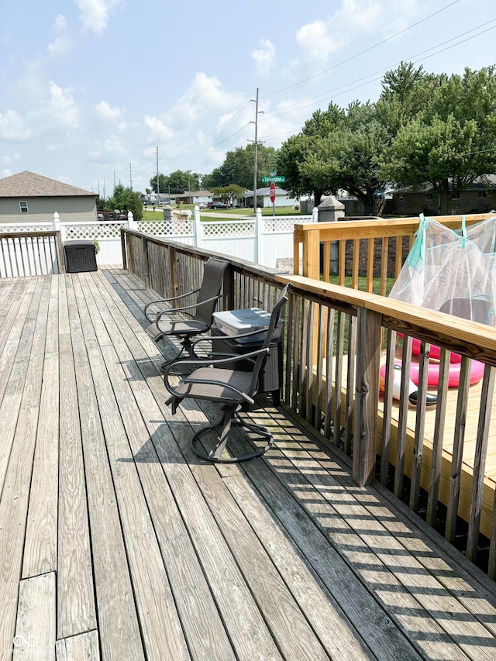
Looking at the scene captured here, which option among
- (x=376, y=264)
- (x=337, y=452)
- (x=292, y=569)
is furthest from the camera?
(x=376, y=264)

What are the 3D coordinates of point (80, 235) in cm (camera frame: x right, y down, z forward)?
(-412, -232, 1170)

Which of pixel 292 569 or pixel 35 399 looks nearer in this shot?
pixel 292 569

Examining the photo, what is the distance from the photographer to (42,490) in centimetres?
220

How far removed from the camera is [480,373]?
2967 mm

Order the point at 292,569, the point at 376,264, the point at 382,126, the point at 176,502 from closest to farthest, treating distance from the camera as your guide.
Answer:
the point at 292,569
the point at 176,502
the point at 376,264
the point at 382,126

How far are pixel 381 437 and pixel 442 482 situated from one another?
32cm

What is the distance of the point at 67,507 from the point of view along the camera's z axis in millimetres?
2061

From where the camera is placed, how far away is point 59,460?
2.46 m

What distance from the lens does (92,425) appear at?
285 cm

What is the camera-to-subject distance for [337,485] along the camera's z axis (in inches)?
85.7

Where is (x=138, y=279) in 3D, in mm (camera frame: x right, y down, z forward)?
(-2018, -941, 8781)

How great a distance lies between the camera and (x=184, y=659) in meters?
1.33

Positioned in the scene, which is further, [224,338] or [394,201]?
[394,201]

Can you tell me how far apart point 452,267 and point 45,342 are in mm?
3742

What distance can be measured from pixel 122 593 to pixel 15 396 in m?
2.17

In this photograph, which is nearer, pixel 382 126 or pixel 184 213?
pixel 184 213

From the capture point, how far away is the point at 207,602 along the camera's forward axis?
1.53m

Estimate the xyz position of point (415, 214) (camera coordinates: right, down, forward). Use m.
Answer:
(12.06, -8.36, 34.31)

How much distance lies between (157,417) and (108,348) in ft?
5.57

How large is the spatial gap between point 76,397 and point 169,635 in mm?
2140

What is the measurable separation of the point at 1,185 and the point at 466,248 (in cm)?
3073

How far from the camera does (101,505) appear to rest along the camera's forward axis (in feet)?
6.79
